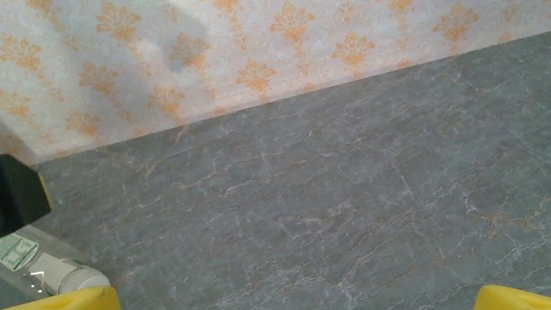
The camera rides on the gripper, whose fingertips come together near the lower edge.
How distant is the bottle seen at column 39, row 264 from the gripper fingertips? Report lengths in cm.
About 39 centimetres from the bottle seen at column 39, row 264.

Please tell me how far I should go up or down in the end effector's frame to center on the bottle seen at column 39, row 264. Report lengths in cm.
Move 18 centimetres down.

